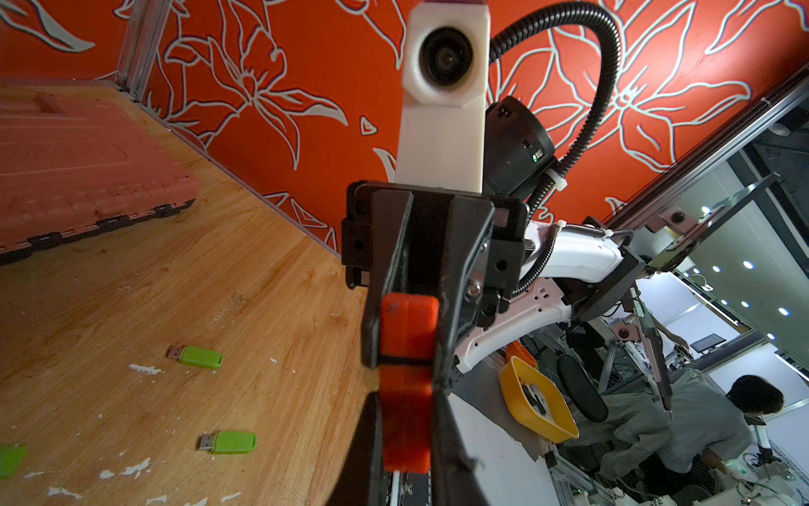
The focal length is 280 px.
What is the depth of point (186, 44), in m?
0.589
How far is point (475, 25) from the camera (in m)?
0.118
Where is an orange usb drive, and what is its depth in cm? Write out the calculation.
Location: (407, 429)
Opposite edges: (401, 472), (410, 294)
Size in pixels = √((410 - 401)² + (472 - 294)²) = 178 px
True size ≈ 5.3 cm
Depth = focal length × true size / size in pixels = 280 × 5.3 / 178 = 8.3 cm
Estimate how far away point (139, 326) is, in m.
0.333
